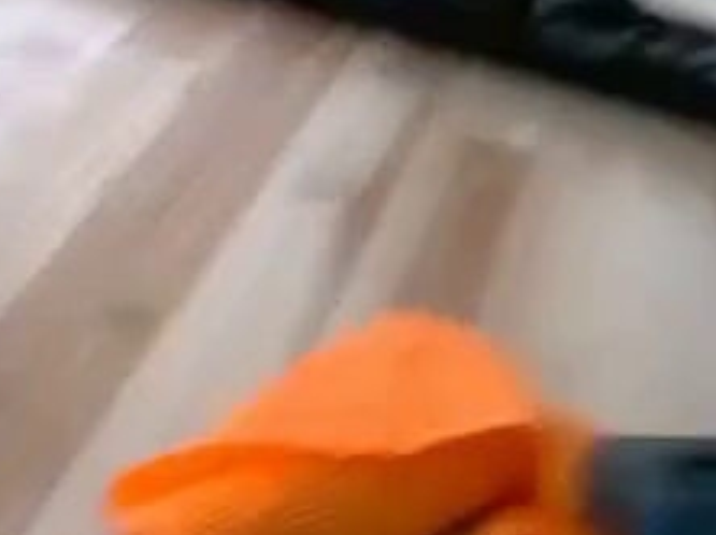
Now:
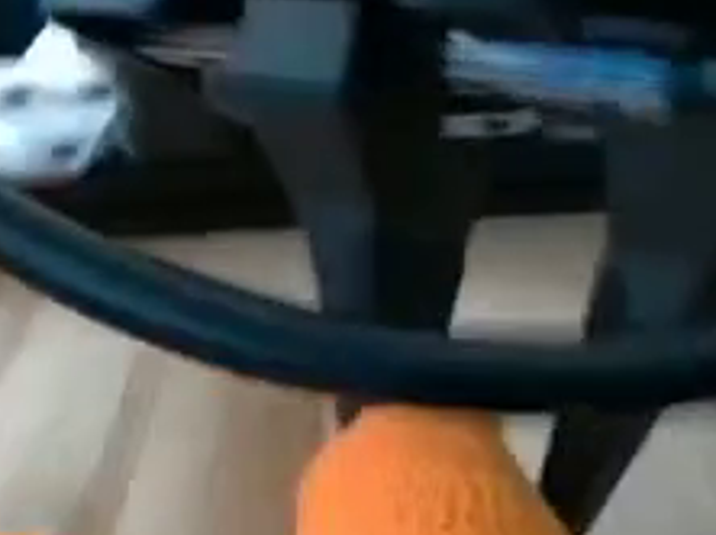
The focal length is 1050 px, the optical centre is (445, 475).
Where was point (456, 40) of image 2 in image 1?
moved
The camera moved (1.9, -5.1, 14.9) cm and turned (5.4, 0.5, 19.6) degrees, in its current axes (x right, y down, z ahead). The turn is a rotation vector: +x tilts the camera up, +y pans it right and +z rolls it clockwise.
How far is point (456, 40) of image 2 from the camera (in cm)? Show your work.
Match in image 1: it moved, so can't triangulate
Depth by eye: about 16.4 cm
